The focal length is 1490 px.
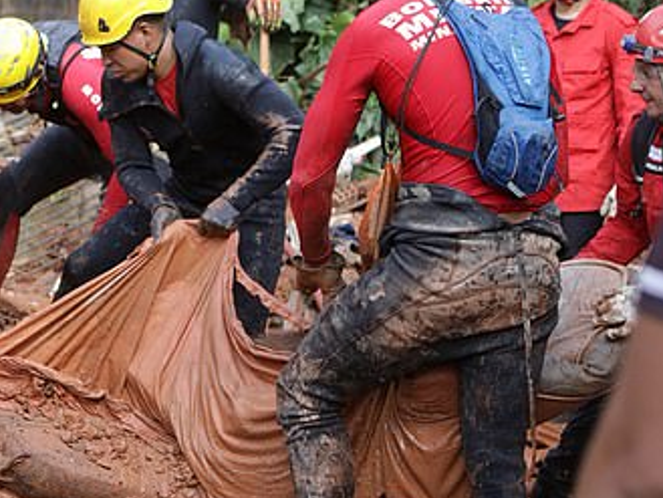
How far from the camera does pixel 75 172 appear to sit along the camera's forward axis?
6.75 metres

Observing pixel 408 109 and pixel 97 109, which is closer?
pixel 408 109

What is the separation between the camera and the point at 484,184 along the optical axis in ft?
14.1

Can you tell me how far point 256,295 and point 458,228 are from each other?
1.33m

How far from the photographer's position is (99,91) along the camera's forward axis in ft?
19.6

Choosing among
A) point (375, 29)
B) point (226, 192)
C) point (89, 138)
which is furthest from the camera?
point (89, 138)

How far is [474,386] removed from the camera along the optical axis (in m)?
4.46

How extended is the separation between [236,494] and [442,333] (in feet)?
3.67

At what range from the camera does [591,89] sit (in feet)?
22.6

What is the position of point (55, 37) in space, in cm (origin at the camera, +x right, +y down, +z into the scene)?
(-117, -90, 625)

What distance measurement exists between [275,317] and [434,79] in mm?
2135

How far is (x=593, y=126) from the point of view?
270 inches

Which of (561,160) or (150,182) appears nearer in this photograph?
(561,160)

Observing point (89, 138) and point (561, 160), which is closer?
point (561, 160)

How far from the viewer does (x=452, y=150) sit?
14.0 feet

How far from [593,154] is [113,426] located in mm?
2699

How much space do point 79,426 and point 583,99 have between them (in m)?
2.89

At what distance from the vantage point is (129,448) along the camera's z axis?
208 inches

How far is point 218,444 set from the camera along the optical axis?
512 cm

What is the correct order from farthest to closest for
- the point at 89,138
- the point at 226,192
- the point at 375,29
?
the point at 89,138, the point at 226,192, the point at 375,29

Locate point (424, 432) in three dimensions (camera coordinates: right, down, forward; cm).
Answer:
(28, 57, 466)

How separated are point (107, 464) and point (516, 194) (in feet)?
6.09

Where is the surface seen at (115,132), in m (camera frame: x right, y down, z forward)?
(-0.82, -0.45, 5.65)
